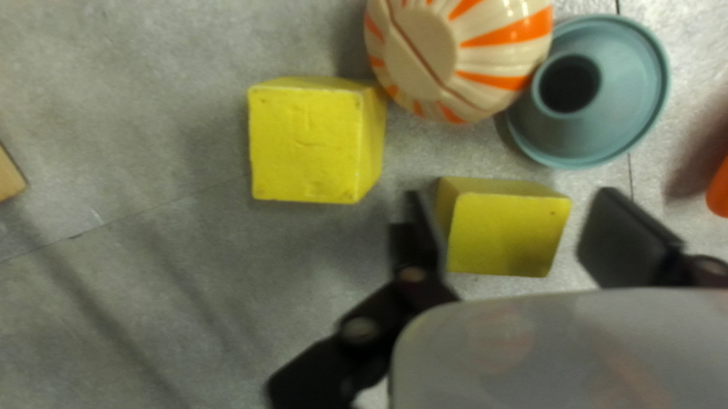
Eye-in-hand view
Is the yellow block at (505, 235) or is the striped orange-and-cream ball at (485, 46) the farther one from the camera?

The yellow block sits farther back.

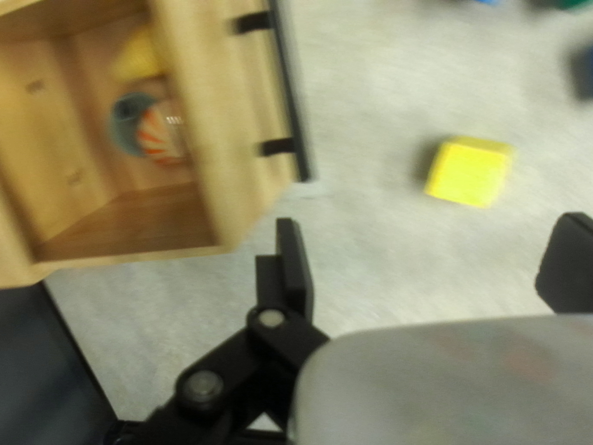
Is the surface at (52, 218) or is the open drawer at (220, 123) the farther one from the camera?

The surface at (52, 218) sits farther back.

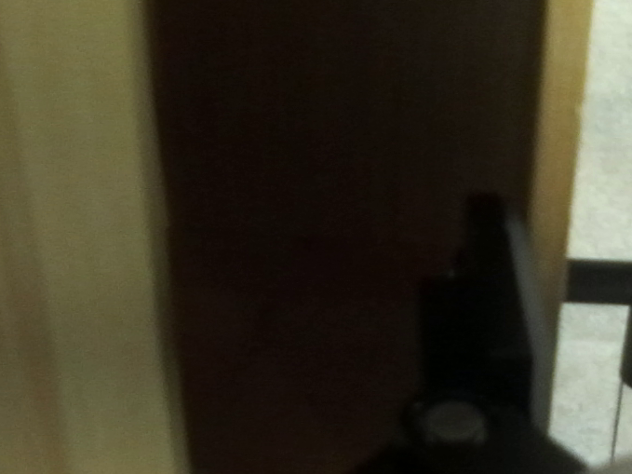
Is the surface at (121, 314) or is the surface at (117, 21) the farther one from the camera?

The surface at (121, 314) sits farther back.

